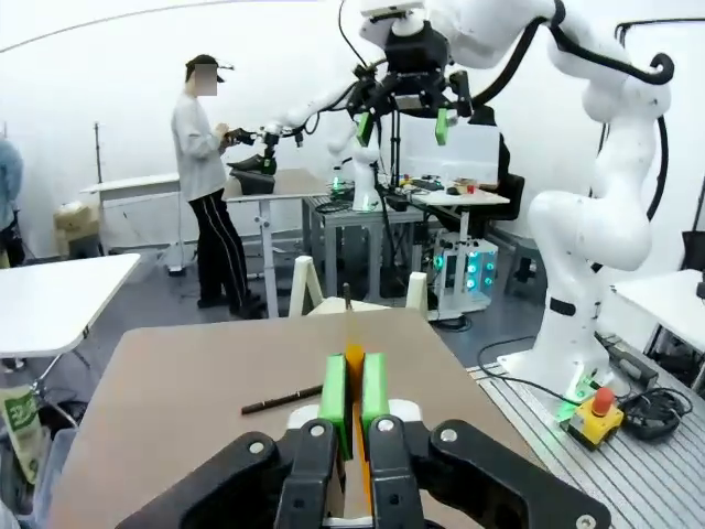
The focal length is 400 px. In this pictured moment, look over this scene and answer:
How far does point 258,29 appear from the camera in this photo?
323.2 cm

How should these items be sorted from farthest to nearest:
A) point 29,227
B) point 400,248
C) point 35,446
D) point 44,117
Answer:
point 29,227
point 44,117
point 400,248
point 35,446

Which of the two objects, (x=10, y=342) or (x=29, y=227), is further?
(x=29, y=227)

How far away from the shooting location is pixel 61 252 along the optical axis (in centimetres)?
309.1

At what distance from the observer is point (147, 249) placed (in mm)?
3561

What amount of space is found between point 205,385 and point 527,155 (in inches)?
137.29

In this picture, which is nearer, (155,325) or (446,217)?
(155,325)

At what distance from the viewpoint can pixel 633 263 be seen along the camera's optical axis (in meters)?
0.555

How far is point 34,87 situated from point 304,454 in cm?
462.1

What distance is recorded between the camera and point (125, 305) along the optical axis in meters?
2.770

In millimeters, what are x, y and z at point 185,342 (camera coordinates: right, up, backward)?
(-309, -127, -684)

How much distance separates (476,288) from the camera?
9.494 ft

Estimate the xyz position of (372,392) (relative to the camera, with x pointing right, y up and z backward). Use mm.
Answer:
(6, -39, -127)

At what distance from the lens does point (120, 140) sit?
328.1cm

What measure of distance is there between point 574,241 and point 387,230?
5.362 ft

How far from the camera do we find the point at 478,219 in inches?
118.00

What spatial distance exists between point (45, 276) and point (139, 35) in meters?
3.221

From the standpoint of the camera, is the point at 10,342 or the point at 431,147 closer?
the point at 10,342

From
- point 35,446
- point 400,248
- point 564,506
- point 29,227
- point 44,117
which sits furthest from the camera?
point 29,227

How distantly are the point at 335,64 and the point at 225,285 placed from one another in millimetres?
2410

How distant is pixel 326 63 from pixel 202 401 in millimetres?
3712

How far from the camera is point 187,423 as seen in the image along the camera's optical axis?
48.8 cm

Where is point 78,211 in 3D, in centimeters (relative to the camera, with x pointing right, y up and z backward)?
(-245.4, 55.4, -295.1)
